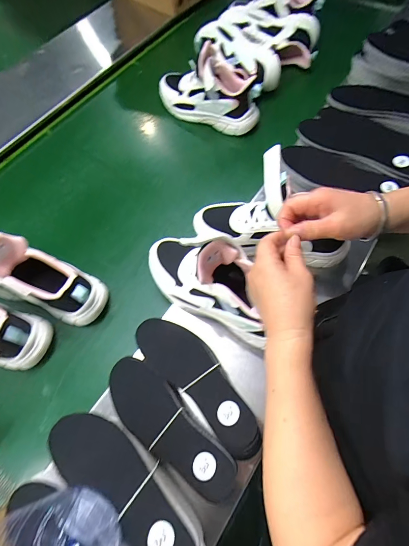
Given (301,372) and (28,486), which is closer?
(301,372)

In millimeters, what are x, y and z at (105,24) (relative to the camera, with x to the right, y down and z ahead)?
(-379, -945, 1142)

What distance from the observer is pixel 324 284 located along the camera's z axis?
0.569 meters

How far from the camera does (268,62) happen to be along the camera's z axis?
2.501 feet

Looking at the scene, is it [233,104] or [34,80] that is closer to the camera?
[233,104]

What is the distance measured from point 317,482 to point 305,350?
0.096m

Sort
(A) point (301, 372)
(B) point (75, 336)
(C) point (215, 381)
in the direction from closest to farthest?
1. (A) point (301, 372)
2. (C) point (215, 381)
3. (B) point (75, 336)

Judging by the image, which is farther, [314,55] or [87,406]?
[314,55]

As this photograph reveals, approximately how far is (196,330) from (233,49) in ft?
2.337

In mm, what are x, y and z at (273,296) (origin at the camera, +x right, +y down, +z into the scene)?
(63, 22, 272)

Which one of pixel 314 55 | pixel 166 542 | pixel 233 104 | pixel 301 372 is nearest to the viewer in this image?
pixel 301 372

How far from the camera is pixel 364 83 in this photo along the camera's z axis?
70.1 centimetres

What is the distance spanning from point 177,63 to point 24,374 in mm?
782

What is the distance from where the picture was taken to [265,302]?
27.4cm

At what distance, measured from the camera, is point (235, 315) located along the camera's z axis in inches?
16.73

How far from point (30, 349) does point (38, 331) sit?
0.030 meters

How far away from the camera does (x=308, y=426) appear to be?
0.242m

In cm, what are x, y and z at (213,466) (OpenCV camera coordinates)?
(1.1, 23.5, 36.4)

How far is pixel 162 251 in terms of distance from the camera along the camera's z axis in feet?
1.636

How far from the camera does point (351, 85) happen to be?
0.706 m

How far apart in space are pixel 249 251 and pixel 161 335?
21.6cm

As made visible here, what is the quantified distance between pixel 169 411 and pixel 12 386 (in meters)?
0.282

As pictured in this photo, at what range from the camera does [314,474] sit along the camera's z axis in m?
0.227
